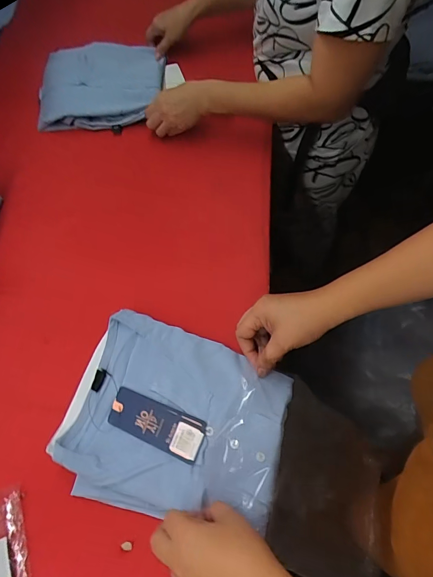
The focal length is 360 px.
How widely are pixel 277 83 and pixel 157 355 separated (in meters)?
0.48

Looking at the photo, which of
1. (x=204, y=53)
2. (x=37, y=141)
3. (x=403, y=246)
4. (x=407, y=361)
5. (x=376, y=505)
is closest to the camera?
(x=403, y=246)

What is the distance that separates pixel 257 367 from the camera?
18.35 inches

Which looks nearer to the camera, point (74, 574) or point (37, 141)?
point (74, 574)

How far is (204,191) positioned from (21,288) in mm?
344

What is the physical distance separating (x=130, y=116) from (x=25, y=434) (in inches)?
22.49

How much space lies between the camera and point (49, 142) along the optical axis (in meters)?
0.71

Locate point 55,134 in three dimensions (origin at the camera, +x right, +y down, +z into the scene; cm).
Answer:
(-31.9, -30.5, 71.6)

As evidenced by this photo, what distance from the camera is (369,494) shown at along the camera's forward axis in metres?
0.58

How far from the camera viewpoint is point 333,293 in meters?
0.42

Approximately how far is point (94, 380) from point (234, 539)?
9.45 inches

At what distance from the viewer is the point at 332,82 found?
0.55 meters

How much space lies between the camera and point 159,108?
0.65 m

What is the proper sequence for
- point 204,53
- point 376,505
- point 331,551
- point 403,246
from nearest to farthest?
point 403,246 < point 331,551 < point 376,505 < point 204,53

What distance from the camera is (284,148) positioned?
75.1cm

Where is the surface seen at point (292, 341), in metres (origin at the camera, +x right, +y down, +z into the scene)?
(0.091, 0.063, 0.435)

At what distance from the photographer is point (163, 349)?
0.49 metres

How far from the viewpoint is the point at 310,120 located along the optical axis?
2.029ft

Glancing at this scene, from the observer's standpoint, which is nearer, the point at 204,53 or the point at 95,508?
the point at 95,508

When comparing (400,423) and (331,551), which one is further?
(400,423)

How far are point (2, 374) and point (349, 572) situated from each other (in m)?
0.54

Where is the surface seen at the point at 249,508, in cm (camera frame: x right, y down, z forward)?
(3.6, 24.5, 40.2)

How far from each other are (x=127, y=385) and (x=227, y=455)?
15.0 cm
